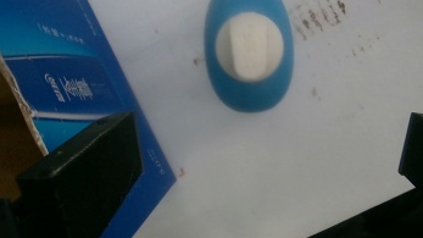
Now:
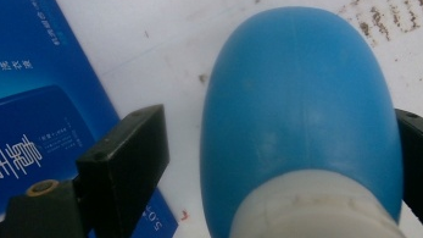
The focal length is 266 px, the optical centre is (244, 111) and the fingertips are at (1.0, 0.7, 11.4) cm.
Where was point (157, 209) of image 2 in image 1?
[160, 160]
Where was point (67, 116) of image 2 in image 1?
[104, 78]
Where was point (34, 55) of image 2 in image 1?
[84, 37]
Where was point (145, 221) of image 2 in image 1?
[153, 165]
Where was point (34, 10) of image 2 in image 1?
[82, 11]
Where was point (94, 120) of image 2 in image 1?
[119, 86]
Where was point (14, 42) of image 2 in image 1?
[73, 26]
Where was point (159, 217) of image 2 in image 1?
[162, 166]
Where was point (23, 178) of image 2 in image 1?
[84, 101]
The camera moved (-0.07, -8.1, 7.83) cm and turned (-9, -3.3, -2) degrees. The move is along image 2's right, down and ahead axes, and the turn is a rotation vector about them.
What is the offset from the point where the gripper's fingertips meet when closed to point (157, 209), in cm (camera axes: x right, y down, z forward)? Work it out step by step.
Match in image 1: (160, 160)
Lens distortion: small
Corrected for the turn = (160, 160) rotated by (9, 3.3, 2) degrees = (177, 115)
Disparity in y = 115 − 209 = -94 px
Pixels from centre = 115 − 111 = 4 px
Depth = (focal length × move down − pixels from centre × move ahead) ÷ disparity = (266 × (-8.1) − 4 × 7.83) ÷ (-94) = (-2154.6 − 31.32) ÷ (-94) = -2185.92 ÷ (-94) = 23.3 cm
Right of the camera = (x − centre x) × depth ÷ focal length = (157 − 244) × 23.3 ÷ 266 = -7.6 cm
Down from the camera = (y − centre y) × depth ÷ focal length = (209 − 111) × 23.3 ÷ 266 = 8.6 cm
From the fingertips = (right, down, depth) − fingertips = (-7.6, 8.6, 23.3) − (1.0, 0.7, 11.4) = (-8.6, 7.9, 11.9) cm
Would the fingertips close on that exact spot? no
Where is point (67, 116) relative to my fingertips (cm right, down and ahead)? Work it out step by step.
Match in image 1: (104, 78)
Lens distortion: small
Corrected for the turn = (104, 78) rotated by (9, 3.3, 2) degrees = (121, 31)
Disparity in y = 31 − 116 = -85 px
Pixels from centre = 31 − 111 = -80 px
Depth = (focal length × move down − pixels from centre × move ahead) ÷ disparity = (266 × (-8.1) − (-80) × 7.83) ÷ (-85) = (-2154.6 − (-626.4)) ÷ (-85) = -1528.2 ÷ (-85) = 18.0 cm
Right of the camera = (x − centre x) × depth ÷ focal length = (67 − 244) × 18.0 ÷ 266 = -12.0 cm
Down from the camera = (y − centre y) × depth ÷ focal length = (116 − 111) × 18.0 ÷ 266 = 0.3 cm
From the fingertips = (right, down, depth) − fingertips = (-12.0, 0.3, 18.0) − (1.0, 0.7, 11.4) = (-13.0, -0.4, 6.6) cm
Would the fingertips close on that exact spot? no
